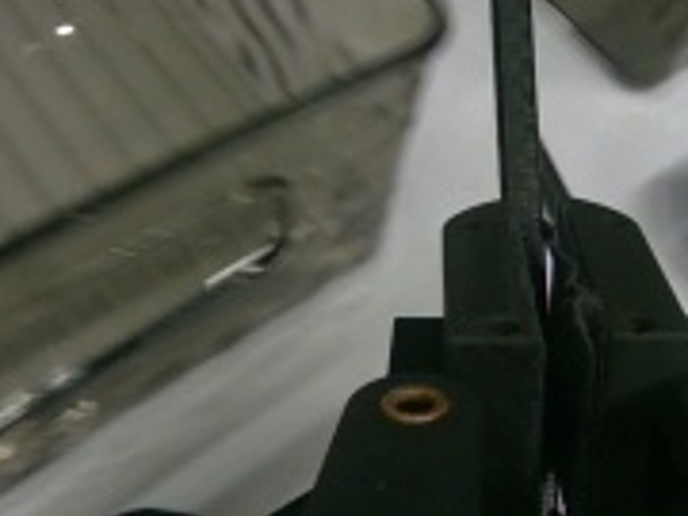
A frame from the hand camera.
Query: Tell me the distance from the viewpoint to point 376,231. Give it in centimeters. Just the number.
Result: 18.5
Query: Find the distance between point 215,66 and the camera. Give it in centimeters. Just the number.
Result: 22.1
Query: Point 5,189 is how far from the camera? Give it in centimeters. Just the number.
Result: 20.0
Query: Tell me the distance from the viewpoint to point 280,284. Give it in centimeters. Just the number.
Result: 17.5
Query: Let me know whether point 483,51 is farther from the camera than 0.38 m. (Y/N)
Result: N
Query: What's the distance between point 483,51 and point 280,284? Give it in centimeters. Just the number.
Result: 10.3
